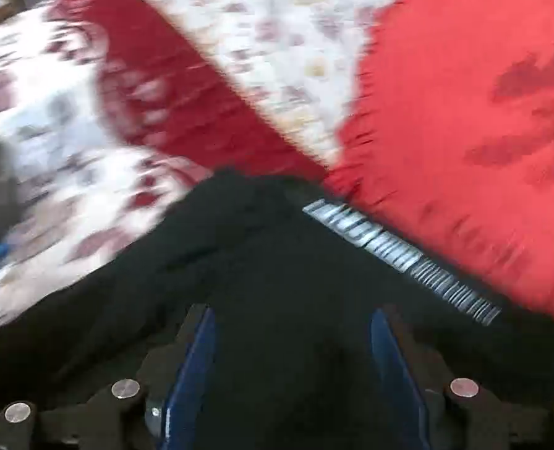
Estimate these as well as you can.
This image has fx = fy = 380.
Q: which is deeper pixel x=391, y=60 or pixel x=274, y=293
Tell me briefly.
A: Pixel x=391, y=60 is the more distant one.
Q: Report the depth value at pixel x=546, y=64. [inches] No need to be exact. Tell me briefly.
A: About 7 inches from the camera.
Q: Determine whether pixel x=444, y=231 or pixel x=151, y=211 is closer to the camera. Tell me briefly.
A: The nearer one is pixel x=444, y=231.
